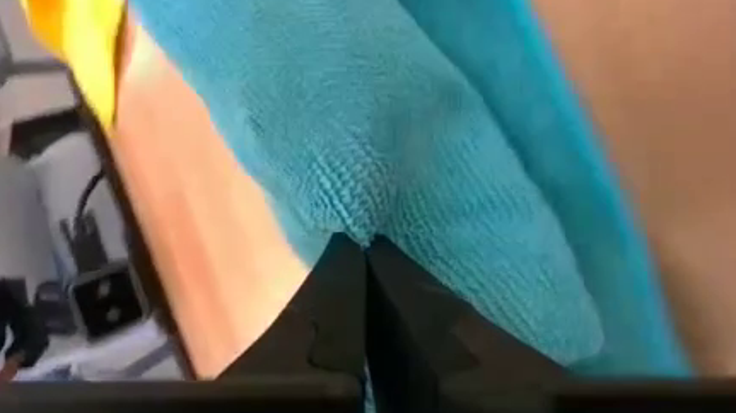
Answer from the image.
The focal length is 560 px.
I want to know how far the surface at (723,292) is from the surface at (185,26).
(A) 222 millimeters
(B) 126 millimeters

(B) 126 millimeters

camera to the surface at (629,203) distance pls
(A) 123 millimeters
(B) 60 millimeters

(A) 123 millimeters

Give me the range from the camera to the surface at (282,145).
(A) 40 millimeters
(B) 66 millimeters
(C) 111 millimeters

(C) 111 millimeters

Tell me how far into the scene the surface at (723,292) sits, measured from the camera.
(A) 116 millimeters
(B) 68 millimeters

(A) 116 millimeters

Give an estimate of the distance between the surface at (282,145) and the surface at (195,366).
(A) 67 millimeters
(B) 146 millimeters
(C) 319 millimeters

(C) 319 millimeters

